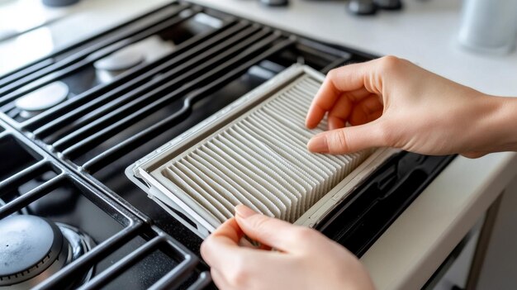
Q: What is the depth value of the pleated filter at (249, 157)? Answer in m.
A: ~0.677 m
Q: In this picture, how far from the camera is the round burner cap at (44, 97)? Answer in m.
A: ~0.836 m
